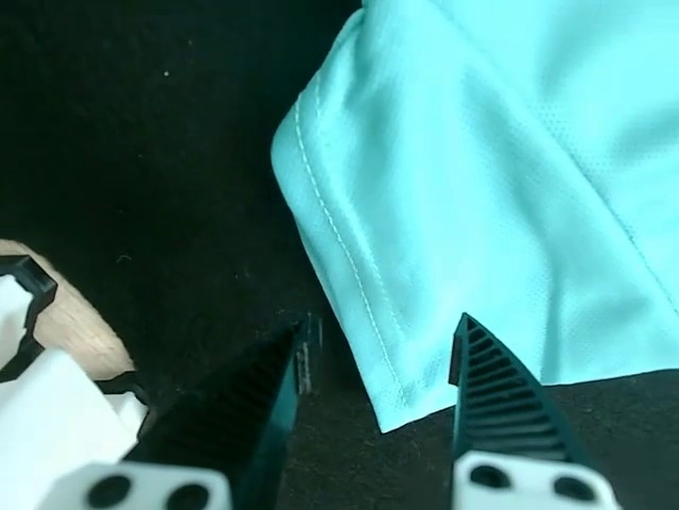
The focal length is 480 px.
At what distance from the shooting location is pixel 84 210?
142 millimetres

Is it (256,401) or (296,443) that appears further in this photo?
(296,443)

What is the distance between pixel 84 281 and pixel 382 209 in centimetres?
9.8

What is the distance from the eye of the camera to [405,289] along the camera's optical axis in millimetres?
140

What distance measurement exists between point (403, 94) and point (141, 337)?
116mm

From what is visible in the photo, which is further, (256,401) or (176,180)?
(176,180)

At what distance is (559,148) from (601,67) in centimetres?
2.1

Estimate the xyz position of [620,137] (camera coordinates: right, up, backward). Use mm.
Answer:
(70, 30, -124)

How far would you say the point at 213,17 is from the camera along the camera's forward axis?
11.8 centimetres

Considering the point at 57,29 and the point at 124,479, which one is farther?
the point at 57,29

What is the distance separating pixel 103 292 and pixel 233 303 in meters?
0.042

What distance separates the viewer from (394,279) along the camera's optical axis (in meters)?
0.139

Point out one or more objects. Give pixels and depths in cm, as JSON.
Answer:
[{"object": "turquoise shirt", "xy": [477, 191], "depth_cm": 13.3}]

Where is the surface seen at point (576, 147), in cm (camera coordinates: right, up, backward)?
(5.9, 2.8, -12.5)

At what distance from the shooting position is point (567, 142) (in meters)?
0.125

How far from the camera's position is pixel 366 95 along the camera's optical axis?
11.5 cm

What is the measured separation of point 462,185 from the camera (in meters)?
0.131

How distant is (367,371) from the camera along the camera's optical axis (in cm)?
15.6
